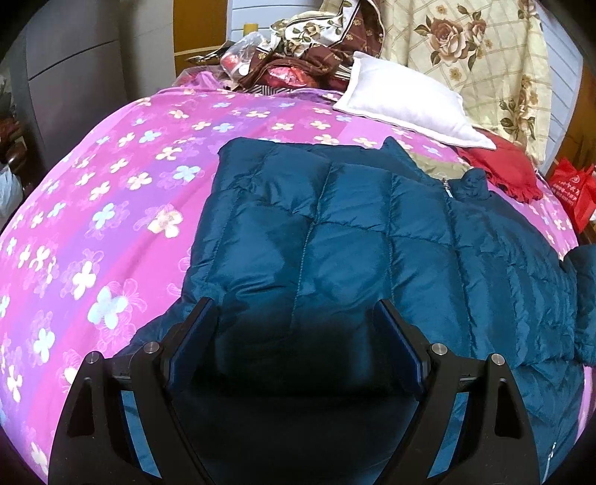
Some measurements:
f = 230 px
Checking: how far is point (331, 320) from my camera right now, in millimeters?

Approximately 119 millimeters.

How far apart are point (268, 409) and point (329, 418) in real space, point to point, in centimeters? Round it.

roughly 3 centimeters

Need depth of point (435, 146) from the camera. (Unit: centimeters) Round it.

Looks like 41 centimeters.

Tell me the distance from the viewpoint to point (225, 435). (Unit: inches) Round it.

Approximately 3 inches.

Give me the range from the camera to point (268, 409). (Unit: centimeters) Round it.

About 9 centimeters.

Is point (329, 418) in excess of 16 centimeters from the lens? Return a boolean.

false

